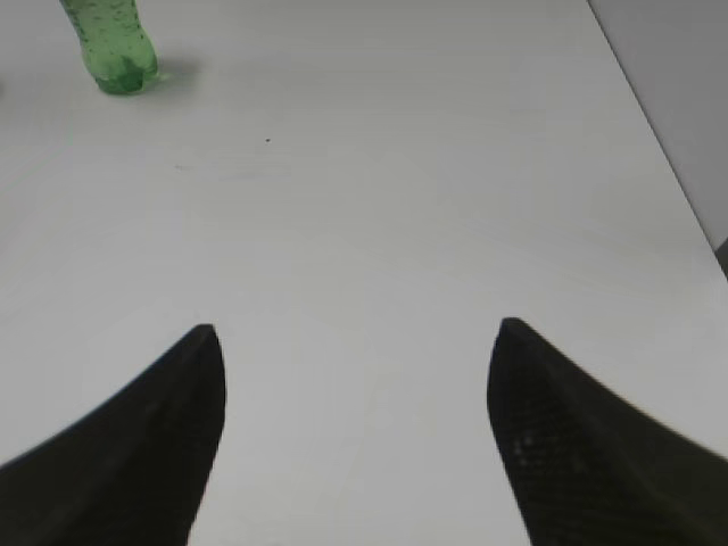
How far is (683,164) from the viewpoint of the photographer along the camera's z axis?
18.07 inches

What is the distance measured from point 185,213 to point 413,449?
243 millimetres

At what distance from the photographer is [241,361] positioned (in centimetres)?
35.8

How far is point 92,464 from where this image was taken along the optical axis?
70mm

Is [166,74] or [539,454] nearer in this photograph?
[539,454]

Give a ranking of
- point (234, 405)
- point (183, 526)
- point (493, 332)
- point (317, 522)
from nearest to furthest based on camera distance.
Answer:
point (183, 526) → point (317, 522) → point (234, 405) → point (493, 332)

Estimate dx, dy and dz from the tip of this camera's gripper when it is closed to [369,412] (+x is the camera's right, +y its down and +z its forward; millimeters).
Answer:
(3, 72, 219)

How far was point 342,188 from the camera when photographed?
1.469 ft

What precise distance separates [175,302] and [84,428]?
31.7 centimetres

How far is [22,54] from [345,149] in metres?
0.337

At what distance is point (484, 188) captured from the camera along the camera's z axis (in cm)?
45.1

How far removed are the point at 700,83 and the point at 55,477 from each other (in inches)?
19.59

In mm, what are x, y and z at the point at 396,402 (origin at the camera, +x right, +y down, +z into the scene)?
(18, 92, 344)

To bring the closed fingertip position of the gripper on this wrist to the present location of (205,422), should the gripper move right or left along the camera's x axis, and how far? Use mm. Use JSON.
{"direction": "left", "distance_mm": 29}

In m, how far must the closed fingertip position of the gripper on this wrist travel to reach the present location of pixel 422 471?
0.225

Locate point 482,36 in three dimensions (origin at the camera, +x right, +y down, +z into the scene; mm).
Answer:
(119, -220, 573)

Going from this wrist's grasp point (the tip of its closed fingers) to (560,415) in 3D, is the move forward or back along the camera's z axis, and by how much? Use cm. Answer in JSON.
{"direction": "back", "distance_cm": 3.3}

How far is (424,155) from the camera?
0.472m

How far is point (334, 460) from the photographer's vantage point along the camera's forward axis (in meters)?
0.323

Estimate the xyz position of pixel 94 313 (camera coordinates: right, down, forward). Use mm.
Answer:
(-182, 41, 377)

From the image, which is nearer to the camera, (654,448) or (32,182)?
(654,448)

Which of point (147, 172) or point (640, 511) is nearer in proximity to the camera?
point (640, 511)

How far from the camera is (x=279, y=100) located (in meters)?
0.509

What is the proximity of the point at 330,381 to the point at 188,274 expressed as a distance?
0.428ft

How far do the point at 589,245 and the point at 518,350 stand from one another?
0.344 m

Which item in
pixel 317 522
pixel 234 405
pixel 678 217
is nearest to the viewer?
pixel 317 522

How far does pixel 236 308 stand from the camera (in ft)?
1.250
